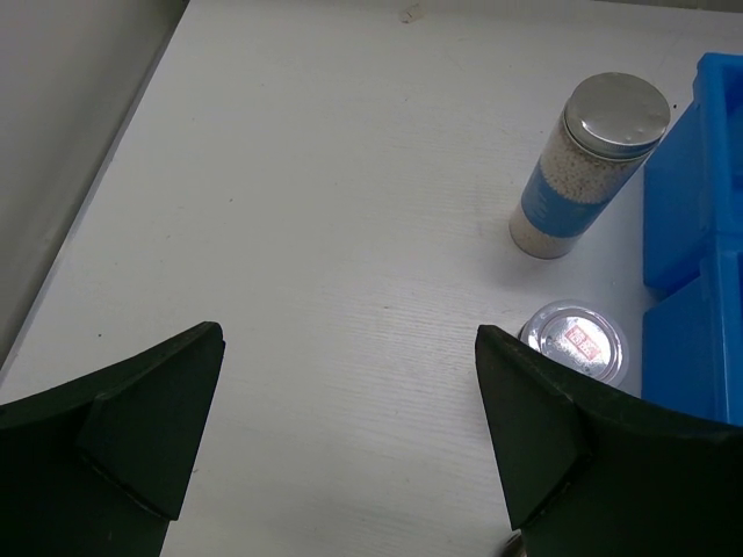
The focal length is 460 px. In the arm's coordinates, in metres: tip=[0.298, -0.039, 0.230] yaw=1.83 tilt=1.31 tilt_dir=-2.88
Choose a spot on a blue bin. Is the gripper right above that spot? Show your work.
Blue bin: at (694, 168)
Spot straight below the gripper: (361, 421)
Error right in the image ≈ 0.241 m
Error up in the image ≈ 0.163 m
Image right, in the arm's axes = (cos(yaw), sin(yaw)) = (cos(1.83), sin(1.83)) = (-0.256, 0.967)
Image up, in the arm's axes = (-sin(yaw), cos(yaw)) = (-0.967, -0.256)
Move = error right × image right + error up × image up = 0.241 × (-0.256, 0.967) + 0.163 × (-0.967, -0.256) = (-0.219, 0.191) m
New position = tip + move = (0.298, -0.039) + (-0.219, 0.191) = (0.079, 0.152) m
Distance to move = √((-0.219)² + 0.191²) = 0.291 m
Lined up (within 0.02 m)? 0.291 ≥ 0.02, so no
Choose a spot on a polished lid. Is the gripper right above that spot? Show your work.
Polished lid: at (618, 115)
Spot straight below the gripper: (361, 421)
Error right in the image ≈ 0.154 m
Error up in the image ≈ 0.154 m
Image right, in the arm's axes = (cos(yaw), sin(yaw)) = (cos(1.83), sin(1.83)) = (-0.256, 0.967)
Image up, in the arm's axes = (-sin(yaw), cos(yaw)) = (-0.967, -0.256)
Move = error right × image right + error up × image up = 0.154 × (-0.256, 0.967) + 0.154 × (-0.967, -0.256) = (-0.188, 0.109) m
New position = tip + move = (0.298, -0.039) + (-0.188, 0.109) = (0.110, 0.070) m
Distance to move = √((-0.188)² + 0.109²) = 0.217 m
Lined up (within 0.02 m)? 0.217 ≥ 0.02, so no
